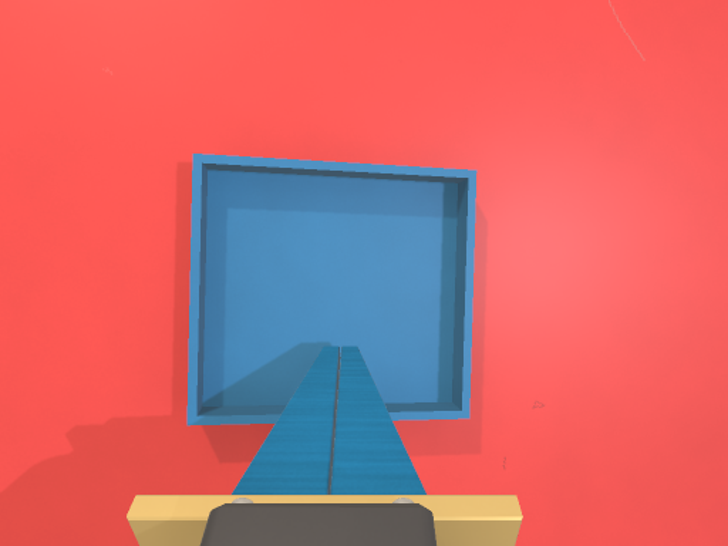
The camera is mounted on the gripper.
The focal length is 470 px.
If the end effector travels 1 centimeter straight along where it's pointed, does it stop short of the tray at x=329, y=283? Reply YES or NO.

YES

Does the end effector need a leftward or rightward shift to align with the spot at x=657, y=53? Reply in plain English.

I'd say right.

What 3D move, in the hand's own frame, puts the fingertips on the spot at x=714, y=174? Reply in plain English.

Estimate: 15.8 centimeters right, 4.0 centimeters up and 7.0 centimeters forward.

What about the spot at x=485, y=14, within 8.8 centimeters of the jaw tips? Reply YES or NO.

NO

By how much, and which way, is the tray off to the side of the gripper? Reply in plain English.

Roughly 0.5 centimeters left for the tray.

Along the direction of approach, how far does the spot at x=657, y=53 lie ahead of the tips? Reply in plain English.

I'd say 9.1 centimeters.

